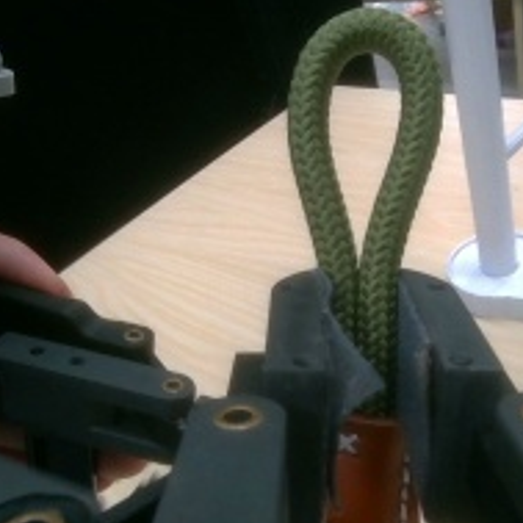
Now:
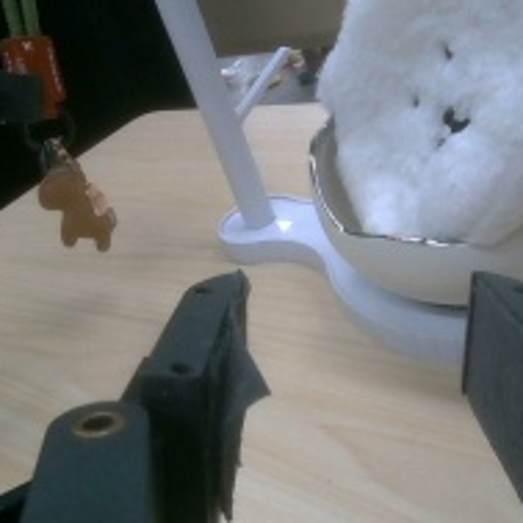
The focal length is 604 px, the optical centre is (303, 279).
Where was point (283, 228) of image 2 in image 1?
out of view
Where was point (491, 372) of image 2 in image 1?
on the gripper
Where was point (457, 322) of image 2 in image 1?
out of view
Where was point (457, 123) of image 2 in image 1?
out of view
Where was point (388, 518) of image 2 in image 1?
out of view
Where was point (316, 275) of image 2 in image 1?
out of view
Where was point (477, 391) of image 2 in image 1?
on the gripper
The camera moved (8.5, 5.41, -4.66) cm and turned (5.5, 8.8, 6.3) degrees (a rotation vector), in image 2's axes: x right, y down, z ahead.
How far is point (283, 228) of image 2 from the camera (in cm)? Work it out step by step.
Same point in image 1: out of view, so can't triangulate
Depth by eye ≈ 37.9 cm
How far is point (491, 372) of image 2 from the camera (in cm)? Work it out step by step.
Same point in image 1: it moves with the camera, so can't triangulate
Depth by eye ≈ 9.3 cm
